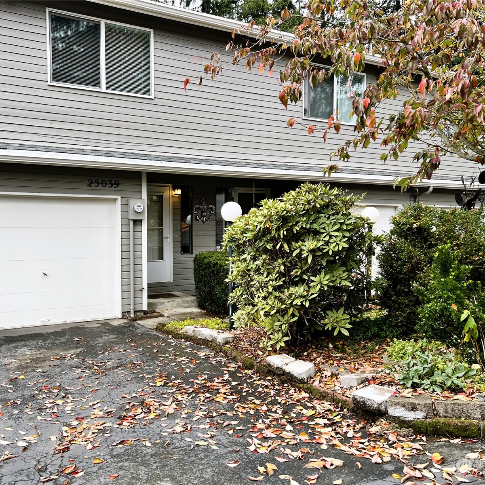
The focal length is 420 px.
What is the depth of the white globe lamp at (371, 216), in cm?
559.4
